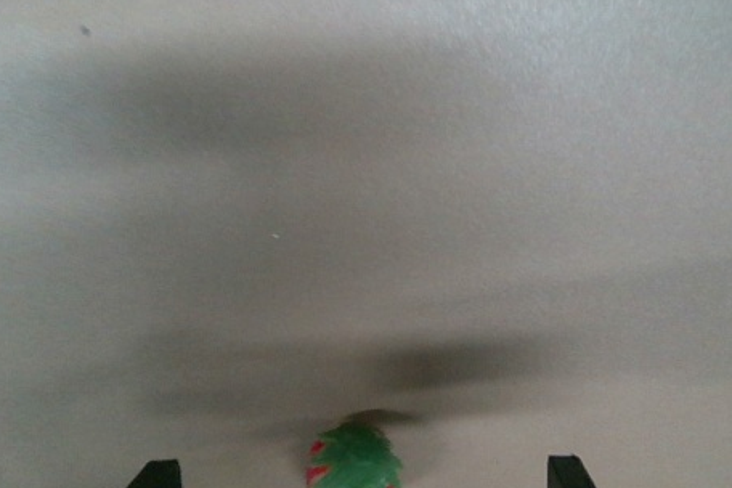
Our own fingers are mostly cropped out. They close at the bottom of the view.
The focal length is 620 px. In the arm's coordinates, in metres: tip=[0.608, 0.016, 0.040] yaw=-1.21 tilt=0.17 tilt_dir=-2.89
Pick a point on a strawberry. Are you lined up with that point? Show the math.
Strawberry: at (355, 466)
Where the gripper would land: (375, 383)
Offset right in the image ≈ -0.006 m
Offset up in the image ≈ -0.018 m
Image right, in the arm's axes = (cos(yaw), sin(yaw)) = (cos(-1.21), sin(-1.21)) = (0.353, -0.936)
Image up, in the arm's axes = (-sin(yaw), cos(yaw)) = (0.936, 0.353)
Move = offset right · image right + offset up · image up = -0.006 · (0.353, -0.936) + (-0.018) · (0.936, 0.353) = (-0.019, -0.001) m
Target = tip + move = (0.608, 0.016) + (-0.019, -0.001) = (0.589, 0.015) m
Length of the move = √((-0.019)² + (-0.001)²) = 0.019 m
Lined up (within 0.02 m)? 0.019 < 0.02, so yes
